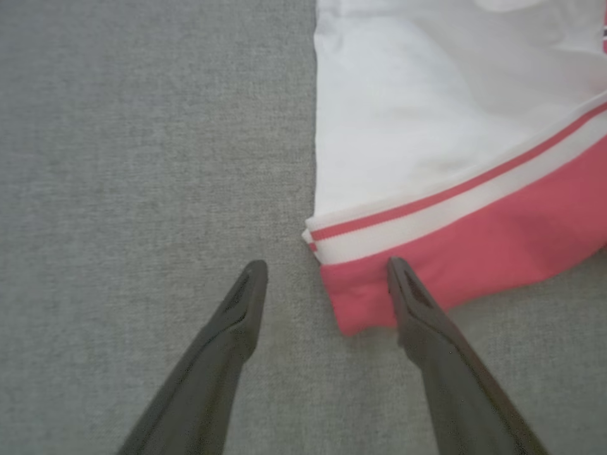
How far away from the viewer does pixel (209,296) sit? approx. 11.7 centimeters
Compute the depth of pixel (582,96) in camera coordinates. approx. 12.5 centimeters
I want to know how far pixel (227,397) is from the jersey at (490,253). approx. 10.6 centimeters
Can you measure pixel (209,296) to pixel (351,366)? approx. 6.0 centimeters
How far is pixel (447,359) to pixel (582,96)? approx. 13.8 centimeters
